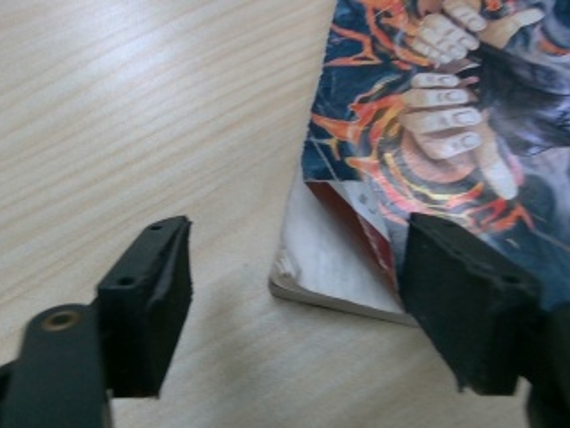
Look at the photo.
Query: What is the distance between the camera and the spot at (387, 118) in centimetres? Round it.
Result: 13 centimeters
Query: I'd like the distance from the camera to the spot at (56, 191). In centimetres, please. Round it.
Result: 14 centimeters
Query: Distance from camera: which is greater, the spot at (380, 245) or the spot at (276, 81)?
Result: the spot at (276, 81)
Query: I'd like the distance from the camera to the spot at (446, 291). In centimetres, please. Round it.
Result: 8 centimeters
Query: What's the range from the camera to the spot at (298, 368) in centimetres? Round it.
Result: 11 centimeters
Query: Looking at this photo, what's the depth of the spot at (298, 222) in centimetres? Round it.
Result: 10 centimeters
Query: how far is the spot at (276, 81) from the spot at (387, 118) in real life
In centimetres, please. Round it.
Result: 6 centimeters
